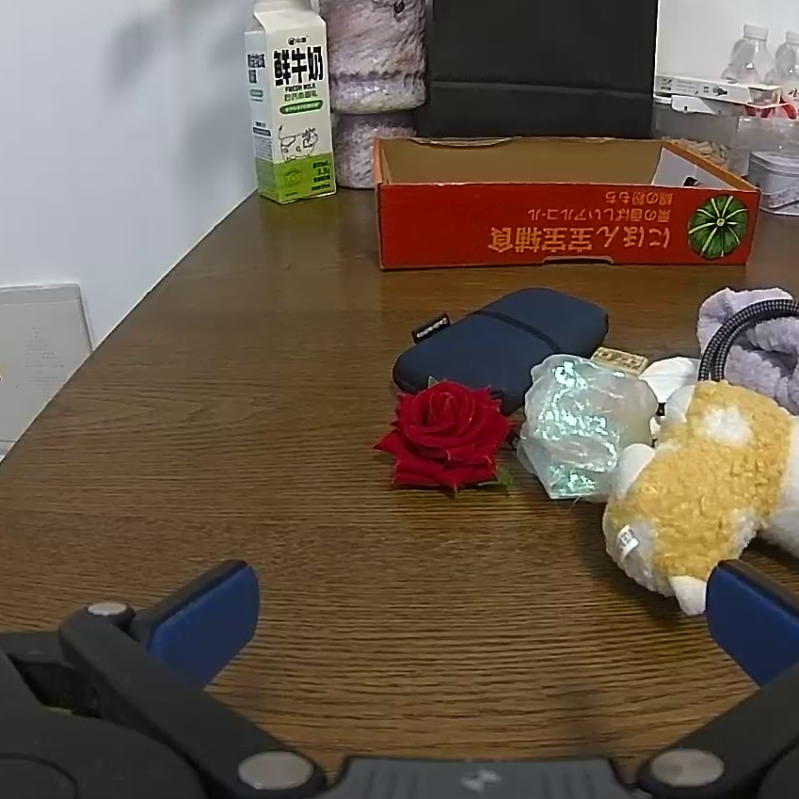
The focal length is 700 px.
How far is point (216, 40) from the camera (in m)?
0.787
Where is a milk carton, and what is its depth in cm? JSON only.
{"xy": [292, 105], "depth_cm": 68.9}
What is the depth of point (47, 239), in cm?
91.5
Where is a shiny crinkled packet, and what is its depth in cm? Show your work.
Position in the image: (582, 425)
Opposite edges: (573, 500), (598, 364)
Span in the image = √((598 - 573)² + (500 - 364)²) = 138 px
True span ≈ 5.7 cm
Depth = focal length · true span / span in the image = 700 · 5.7 / 138 = 28.9 cm
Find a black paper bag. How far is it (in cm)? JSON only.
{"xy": [544, 30], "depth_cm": 69.6}
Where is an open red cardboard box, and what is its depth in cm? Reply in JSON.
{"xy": [563, 228], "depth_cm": 54.7}
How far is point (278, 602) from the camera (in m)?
0.252
